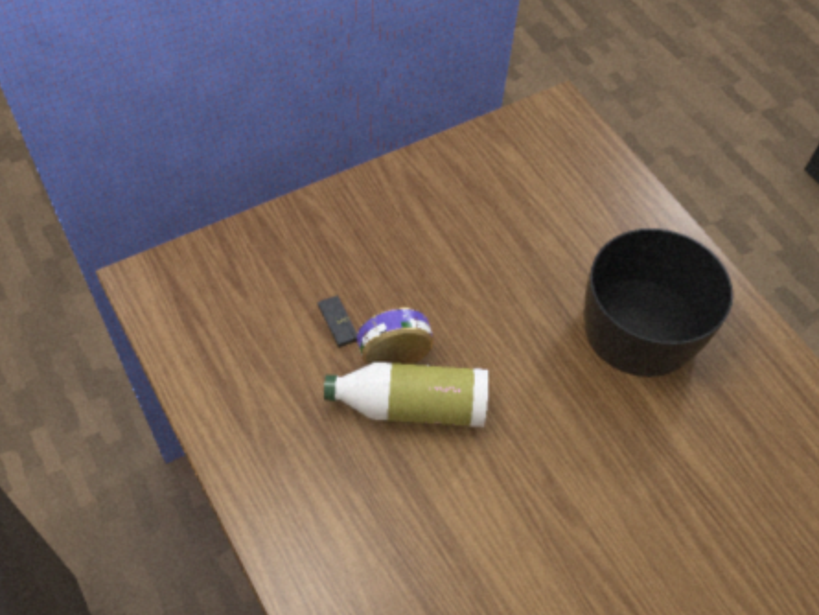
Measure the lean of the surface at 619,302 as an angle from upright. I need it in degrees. 90
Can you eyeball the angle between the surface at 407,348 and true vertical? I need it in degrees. 0
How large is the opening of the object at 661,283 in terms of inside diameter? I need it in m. 0.157
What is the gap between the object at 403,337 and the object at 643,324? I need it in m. 0.184
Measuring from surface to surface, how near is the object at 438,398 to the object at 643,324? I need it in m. 0.139
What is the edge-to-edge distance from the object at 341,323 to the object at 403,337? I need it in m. 0.019
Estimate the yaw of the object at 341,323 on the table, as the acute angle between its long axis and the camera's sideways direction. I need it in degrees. 65
